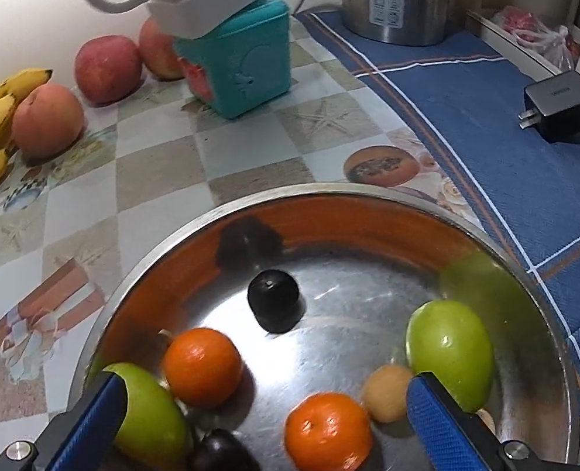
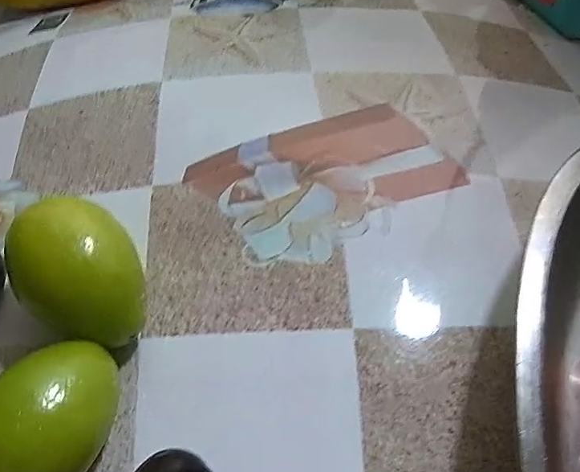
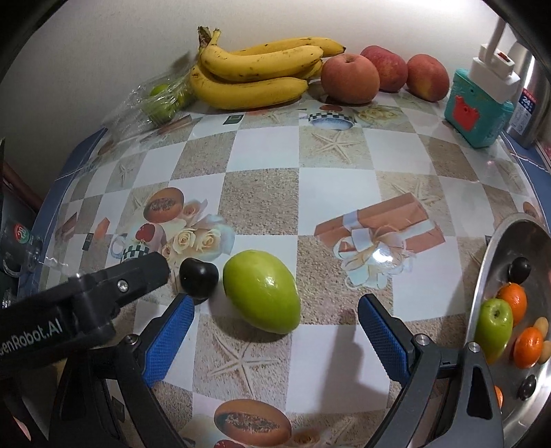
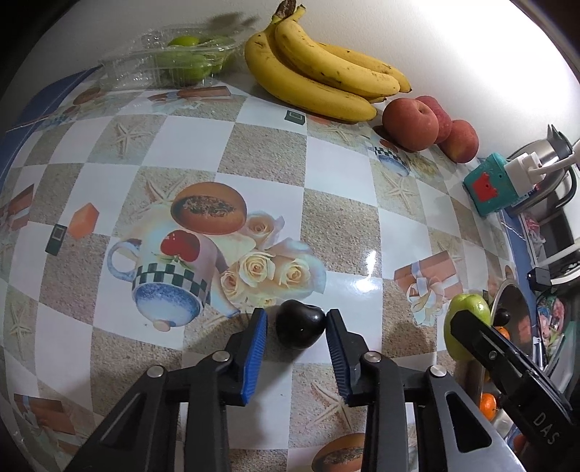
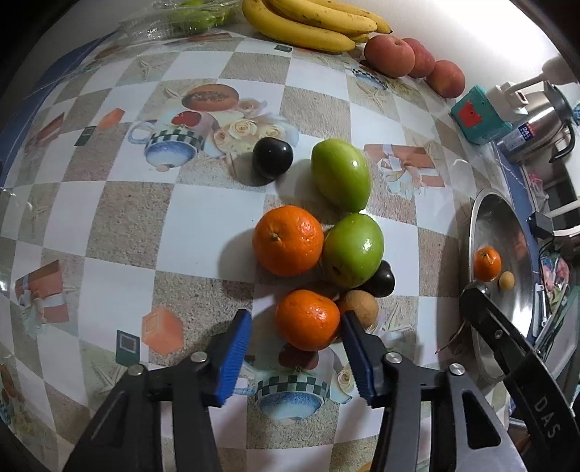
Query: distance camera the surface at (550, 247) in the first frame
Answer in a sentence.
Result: The camera depth at the surface at (550, 247) in the first frame is 0.195 m.
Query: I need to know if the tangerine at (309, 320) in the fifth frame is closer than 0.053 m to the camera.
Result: Nope
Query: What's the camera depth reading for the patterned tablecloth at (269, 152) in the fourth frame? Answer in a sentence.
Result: Along the camera's viewing axis, the patterned tablecloth at (269, 152) in the fourth frame is 0.169 m out.
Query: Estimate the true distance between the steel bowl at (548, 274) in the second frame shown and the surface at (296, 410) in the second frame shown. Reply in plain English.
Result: Straight-line distance, the steel bowl at (548, 274) in the second frame shown to the surface at (296, 410) in the second frame shown: 0.084 m.
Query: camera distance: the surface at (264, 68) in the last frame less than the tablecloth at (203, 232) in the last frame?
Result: Nope
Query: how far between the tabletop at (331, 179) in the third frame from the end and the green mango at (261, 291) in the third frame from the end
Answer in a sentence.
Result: The vector from the tabletop at (331, 179) in the third frame from the end to the green mango at (261, 291) in the third frame from the end has a length of 0.110 m.
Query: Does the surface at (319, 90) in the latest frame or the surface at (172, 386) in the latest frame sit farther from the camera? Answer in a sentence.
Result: Looking at the surface at (319, 90) in the latest frame and the surface at (172, 386) in the latest frame, the one further back is the surface at (319, 90) in the latest frame.
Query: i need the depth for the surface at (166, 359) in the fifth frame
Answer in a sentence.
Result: The surface at (166, 359) in the fifth frame sits 0.115 m from the camera.
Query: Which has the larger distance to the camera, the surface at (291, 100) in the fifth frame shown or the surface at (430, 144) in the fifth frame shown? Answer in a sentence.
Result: Between the surface at (291, 100) in the fifth frame shown and the surface at (430, 144) in the fifth frame shown, the one lying at greater depth is the surface at (430, 144) in the fifth frame shown.
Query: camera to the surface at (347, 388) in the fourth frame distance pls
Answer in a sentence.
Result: Looking through the camera, the surface at (347, 388) in the fourth frame is about 0.066 m away.
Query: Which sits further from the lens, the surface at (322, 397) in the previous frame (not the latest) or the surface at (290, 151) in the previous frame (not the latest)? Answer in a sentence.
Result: Between the surface at (322, 397) in the previous frame (not the latest) and the surface at (290, 151) in the previous frame (not the latest), the one that lies farther from the camera is the surface at (290, 151) in the previous frame (not the latest).
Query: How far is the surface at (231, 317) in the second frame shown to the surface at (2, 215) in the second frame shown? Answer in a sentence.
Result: A straight line from the surface at (231, 317) in the second frame shown to the surface at (2, 215) in the second frame shown would be 0.111 m long.
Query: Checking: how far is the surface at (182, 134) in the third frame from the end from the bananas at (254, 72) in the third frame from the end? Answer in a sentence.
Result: The actual distance between the surface at (182, 134) in the third frame from the end and the bananas at (254, 72) in the third frame from the end is close to 0.122 m.
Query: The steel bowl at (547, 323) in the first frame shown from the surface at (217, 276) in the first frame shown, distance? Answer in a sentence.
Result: Measured in 3D, the distance from the steel bowl at (547, 323) in the first frame shown to the surface at (217, 276) in the first frame shown is 0.171 m.
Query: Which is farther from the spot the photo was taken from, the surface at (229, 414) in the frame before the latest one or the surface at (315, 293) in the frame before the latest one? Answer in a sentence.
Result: Of the surface at (229, 414) in the frame before the latest one and the surface at (315, 293) in the frame before the latest one, the more distant from the viewpoint is the surface at (315, 293) in the frame before the latest one.
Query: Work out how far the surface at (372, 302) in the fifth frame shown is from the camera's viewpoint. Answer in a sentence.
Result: The image puts the surface at (372, 302) in the fifth frame shown at a depth of 0.131 m.
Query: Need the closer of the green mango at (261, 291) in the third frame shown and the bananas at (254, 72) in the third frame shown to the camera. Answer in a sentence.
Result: The nearer to the camera, of the green mango at (261, 291) in the third frame shown and the bananas at (254, 72) in the third frame shown, is the green mango.
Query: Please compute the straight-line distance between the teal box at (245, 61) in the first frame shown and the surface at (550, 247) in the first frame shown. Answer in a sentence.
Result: The segment joining the teal box at (245, 61) in the first frame shown and the surface at (550, 247) in the first frame shown has a length of 0.250 m.
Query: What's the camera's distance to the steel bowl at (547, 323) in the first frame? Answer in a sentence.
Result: From the lens, the steel bowl at (547, 323) in the first frame is about 0.135 m away.
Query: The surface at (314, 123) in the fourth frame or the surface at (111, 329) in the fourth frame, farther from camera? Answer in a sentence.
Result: As for the surface at (314, 123) in the fourth frame and the surface at (111, 329) in the fourth frame, the farther away is the surface at (314, 123) in the fourth frame.
